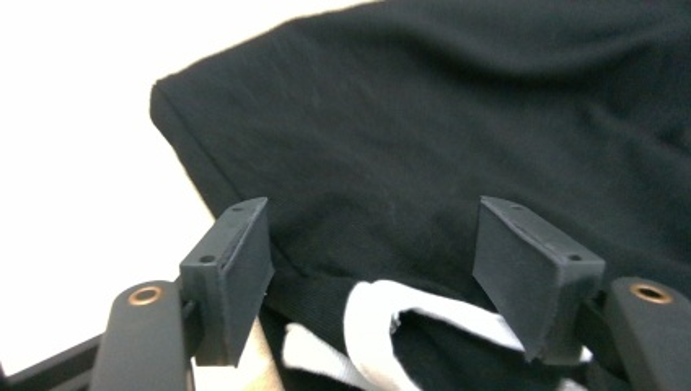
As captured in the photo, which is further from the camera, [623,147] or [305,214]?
[623,147]

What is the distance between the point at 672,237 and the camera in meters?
0.174

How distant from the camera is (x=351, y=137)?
0.196m

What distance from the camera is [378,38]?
0.213 meters

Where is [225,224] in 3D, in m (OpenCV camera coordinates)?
(-0.029, 0.007, 0.085)

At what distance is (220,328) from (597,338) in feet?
0.238

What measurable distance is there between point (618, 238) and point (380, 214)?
0.118 m

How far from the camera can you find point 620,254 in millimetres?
167

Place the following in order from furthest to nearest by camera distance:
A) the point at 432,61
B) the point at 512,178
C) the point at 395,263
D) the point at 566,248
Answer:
the point at 432,61 > the point at 512,178 > the point at 395,263 > the point at 566,248

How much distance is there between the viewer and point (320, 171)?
18.2 cm

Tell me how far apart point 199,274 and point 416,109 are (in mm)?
167

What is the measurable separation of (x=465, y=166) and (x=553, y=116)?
69 millimetres

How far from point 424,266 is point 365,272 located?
0.028 m

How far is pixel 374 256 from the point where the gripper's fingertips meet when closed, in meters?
0.057

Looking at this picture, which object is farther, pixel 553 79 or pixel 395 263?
pixel 553 79

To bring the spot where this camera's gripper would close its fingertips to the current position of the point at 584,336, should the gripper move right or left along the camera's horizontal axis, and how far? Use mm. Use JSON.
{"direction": "right", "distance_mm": 38}

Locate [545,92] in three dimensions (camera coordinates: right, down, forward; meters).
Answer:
(0.121, -0.063, 0.214)

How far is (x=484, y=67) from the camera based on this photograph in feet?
0.683

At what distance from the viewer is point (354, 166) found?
0.605ft

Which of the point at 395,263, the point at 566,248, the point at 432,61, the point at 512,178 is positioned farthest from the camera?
the point at 432,61

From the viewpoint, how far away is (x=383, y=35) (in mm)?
212

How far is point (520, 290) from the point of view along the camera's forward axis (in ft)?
0.272

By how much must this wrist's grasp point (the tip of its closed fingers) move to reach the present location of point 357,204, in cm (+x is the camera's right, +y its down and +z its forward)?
(-0.4, -0.3, 6.2)

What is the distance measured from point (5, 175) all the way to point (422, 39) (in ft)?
0.724

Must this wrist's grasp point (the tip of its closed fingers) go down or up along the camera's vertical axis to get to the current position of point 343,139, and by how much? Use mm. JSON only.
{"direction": "up", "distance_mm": 39}

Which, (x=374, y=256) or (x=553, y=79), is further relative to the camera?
(x=553, y=79)

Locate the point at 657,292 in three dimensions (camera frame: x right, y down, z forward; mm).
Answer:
(56, 17, 63)
